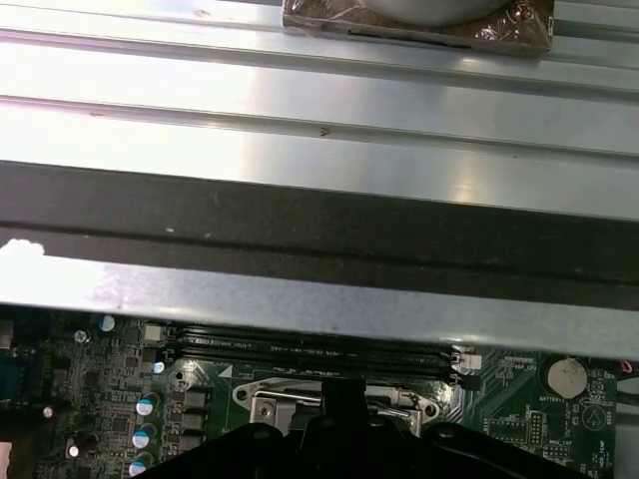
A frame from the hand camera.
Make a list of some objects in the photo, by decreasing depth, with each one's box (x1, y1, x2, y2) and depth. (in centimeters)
1. brown cardboard box: [284, 0, 554, 56]; 22.8 cm
2. green computer motherboard: [0, 308, 617, 479]; 19.4 cm

